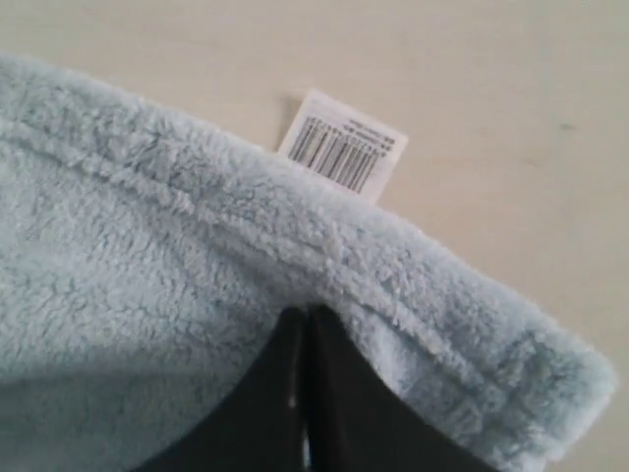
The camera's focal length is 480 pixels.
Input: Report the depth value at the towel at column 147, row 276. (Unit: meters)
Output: Approx. 0.117 meters.
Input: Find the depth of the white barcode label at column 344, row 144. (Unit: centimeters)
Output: Approx. 12.3 centimeters.
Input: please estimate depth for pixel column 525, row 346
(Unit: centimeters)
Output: Approx. 11.0 centimeters.
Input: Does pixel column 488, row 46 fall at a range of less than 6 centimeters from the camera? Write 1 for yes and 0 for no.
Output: 0
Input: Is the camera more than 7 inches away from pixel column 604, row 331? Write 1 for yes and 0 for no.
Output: 0
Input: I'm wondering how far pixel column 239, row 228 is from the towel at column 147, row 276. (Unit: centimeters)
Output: Approx. 2.5 centimeters.
